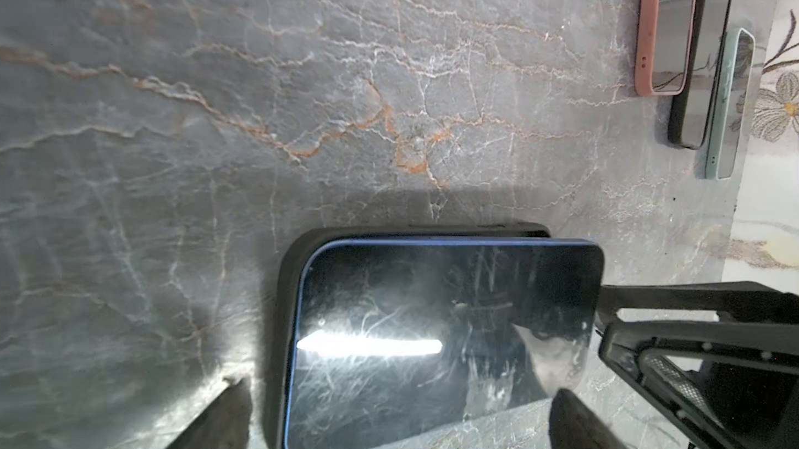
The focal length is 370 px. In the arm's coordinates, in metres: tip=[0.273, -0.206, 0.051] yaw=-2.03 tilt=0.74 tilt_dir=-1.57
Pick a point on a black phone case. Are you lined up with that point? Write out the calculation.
Black phone case: pixel (284, 324)
Going straight down, the gripper lands at: (334, 349)
Gap right in the image ≈ -0.013 m
Gap up in the image ≈ 0.011 m
Image right, in the arm's axes = (cos(yaw), sin(yaw)) = (cos(-2.03), sin(-2.03)) = (-0.443, -0.896)
Image up, in the arm's axes = (-sin(yaw), cos(yaw)) = (0.896, -0.443)
Move = gap right × image right + gap up × image up = -0.013 × (-0.443, -0.896) + 0.011 × (0.896, -0.443) = (0.016, 0.007) m
Target = tip + move = (0.273, -0.206) + (0.016, 0.007) = (0.289, -0.199) m
Length of the move = √(0.016² + 0.007²) = 0.017 m
Lined up (within 0.02 m)? 0.017 < 0.02, so yes
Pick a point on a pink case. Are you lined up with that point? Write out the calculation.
Pink case: pixel (646, 10)
Going straight down, the gripper lands at: (334, 349)
Gap right in the image ≈ 0.244 m
Gap up in the image ≈ 0.138 m
Image right, in the arm's axes = (cos(yaw), sin(yaw)) = (cos(-2.03), sin(-2.03)) = (-0.443, -0.896)
Image up, in the arm's axes = (-sin(yaw), cos(yaw)) = (0.896, -0.443)
Move = gap right × image right + gap up × image up = 0.244 × (-0.443, -0.896) + 0.138 × (0.896, -0.443) = (0.016, -0.280) m
Target = tip + move = (0.273, -0.206) + (0.016, -0.280) = (0.289, -0.486) m
Length of the move = √(0.016² + (-0.280)²) = 0.280 m
Lined up (within 0.02 m)? 0.280 ≥ 0.02, so no
